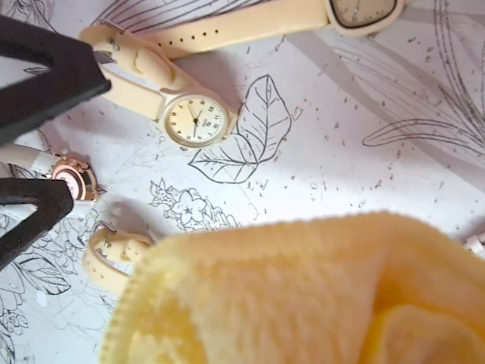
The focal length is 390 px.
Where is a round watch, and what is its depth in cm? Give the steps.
Pixel: (186, 109)
Edge pixels: (136, 112), (169, 60)
Span in pixels = sqrt((169 - 136)^2 + (112 - 60)^2) = 62 px
Real span: about 3.2 cm
Distance = focal length * real span / span in pixels = 390 * 3.2 / 62 = 20.1 cm
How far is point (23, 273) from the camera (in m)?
0.28
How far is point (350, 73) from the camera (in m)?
0.18
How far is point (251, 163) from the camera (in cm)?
20.7
